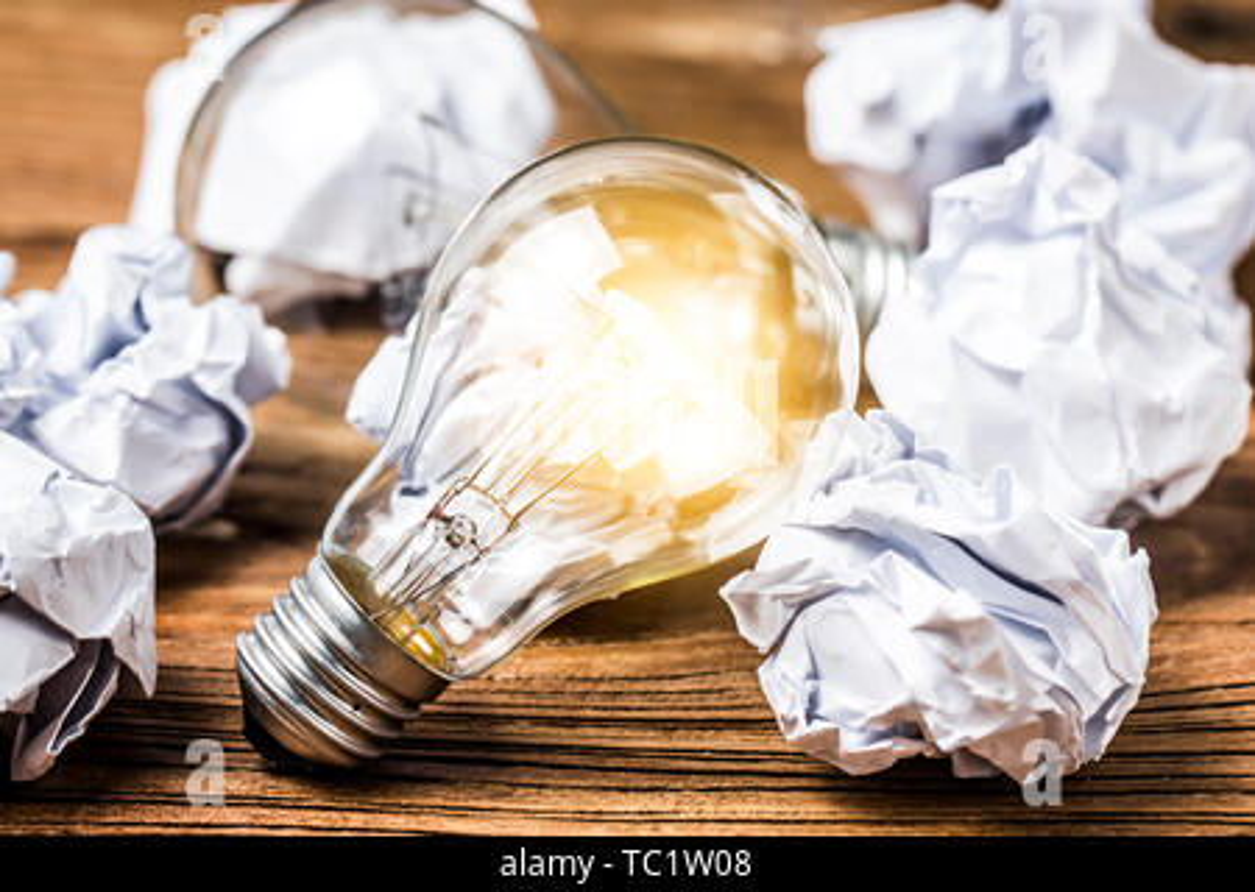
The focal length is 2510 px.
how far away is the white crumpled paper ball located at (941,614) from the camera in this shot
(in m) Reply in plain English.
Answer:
The distance from the camera to the white crumpled paper ball located at (941,614) is 0.344 m.
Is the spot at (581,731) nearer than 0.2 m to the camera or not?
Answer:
no
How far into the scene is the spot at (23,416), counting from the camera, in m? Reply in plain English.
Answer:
The range from the camera to the spot at (23,416) is 0.384 m.
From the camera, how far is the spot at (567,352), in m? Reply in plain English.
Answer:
The range from the camera to the spot at (567,352) is 0.374 m.
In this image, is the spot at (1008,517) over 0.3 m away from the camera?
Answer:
yes
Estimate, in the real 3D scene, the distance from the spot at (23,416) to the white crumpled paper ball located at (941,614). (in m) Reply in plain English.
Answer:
The white crumpled paper ball located at (941,614) lies at a distance from the spot at (23,416) of about 0.143 m.
